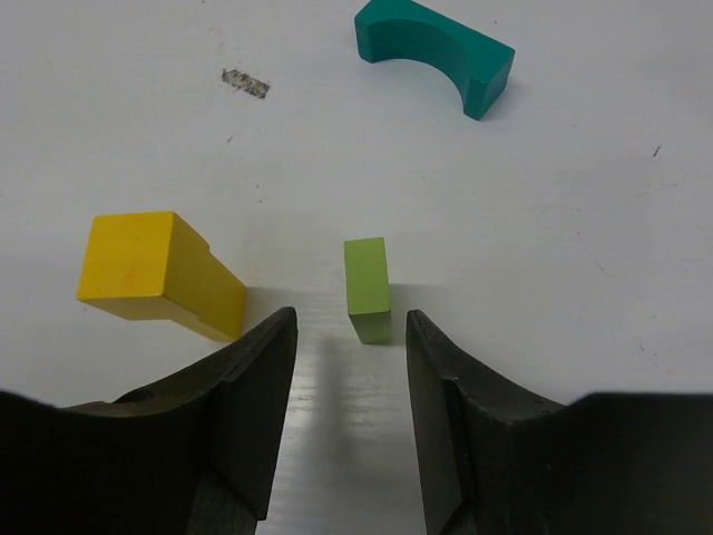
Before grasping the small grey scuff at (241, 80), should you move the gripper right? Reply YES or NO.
NO

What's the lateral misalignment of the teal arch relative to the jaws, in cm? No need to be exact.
Right by 2 cm

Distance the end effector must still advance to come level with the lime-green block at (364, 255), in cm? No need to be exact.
1 cm

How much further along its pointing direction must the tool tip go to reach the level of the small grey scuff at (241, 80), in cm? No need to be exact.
14 cm

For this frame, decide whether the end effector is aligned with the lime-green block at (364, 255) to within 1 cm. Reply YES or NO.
NO

